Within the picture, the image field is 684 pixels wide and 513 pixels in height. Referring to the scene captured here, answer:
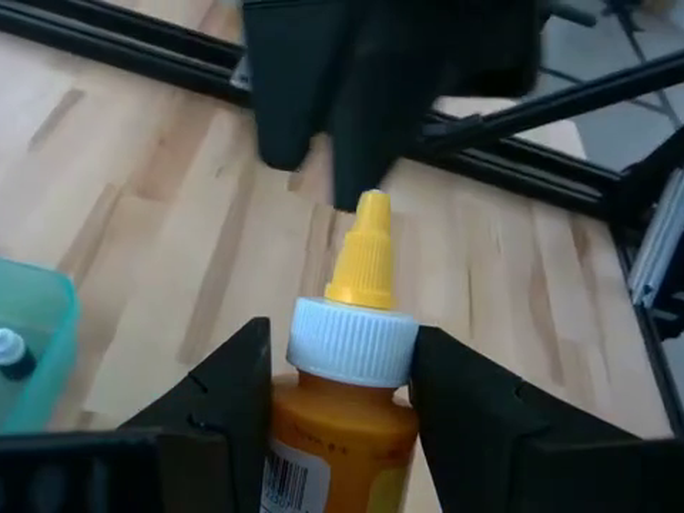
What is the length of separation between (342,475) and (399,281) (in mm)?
329

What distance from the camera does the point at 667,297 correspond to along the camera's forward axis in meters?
0.578

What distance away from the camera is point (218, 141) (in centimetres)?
43.8

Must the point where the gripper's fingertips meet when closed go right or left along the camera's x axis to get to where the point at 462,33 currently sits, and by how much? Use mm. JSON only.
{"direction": "right", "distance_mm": 34}

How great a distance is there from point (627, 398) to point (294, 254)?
31.3 cm

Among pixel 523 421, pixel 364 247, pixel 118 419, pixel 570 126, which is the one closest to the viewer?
pixel 523 421

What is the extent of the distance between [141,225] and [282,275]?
0.395 ft

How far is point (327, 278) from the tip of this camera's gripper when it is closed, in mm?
277

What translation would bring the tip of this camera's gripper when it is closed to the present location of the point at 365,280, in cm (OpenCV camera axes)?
(0.4, -1.5, -1.3)

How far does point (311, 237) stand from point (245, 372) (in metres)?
0.333

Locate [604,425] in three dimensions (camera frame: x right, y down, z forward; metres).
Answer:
(0.036, 0.023, 0.066)

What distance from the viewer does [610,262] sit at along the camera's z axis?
0.512 meters

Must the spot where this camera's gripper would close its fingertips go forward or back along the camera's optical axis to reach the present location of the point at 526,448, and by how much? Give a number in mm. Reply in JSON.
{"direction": "back", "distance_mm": 48}

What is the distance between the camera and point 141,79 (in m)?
0.455

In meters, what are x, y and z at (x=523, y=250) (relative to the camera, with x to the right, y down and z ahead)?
(0.182, -0.006, 0.481)

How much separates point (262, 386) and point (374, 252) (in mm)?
37

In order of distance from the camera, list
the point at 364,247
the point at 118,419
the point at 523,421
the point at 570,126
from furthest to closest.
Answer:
the point at 570,126
the point at 118,419
the point at 364,247
the point at 523,421

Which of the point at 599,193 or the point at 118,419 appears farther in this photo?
the point at 599,193

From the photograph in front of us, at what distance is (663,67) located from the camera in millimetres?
396

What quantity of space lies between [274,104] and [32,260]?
11.72 inches

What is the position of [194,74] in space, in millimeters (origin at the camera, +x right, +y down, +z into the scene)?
(-150, -185, 458)

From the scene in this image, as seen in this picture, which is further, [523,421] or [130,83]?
[130,83]

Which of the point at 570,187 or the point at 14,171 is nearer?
the point at 14,171

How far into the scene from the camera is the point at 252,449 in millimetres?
74

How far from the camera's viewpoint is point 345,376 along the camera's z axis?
89 mm

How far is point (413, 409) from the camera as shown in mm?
97

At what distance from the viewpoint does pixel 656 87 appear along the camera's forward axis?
40.3 centimetres
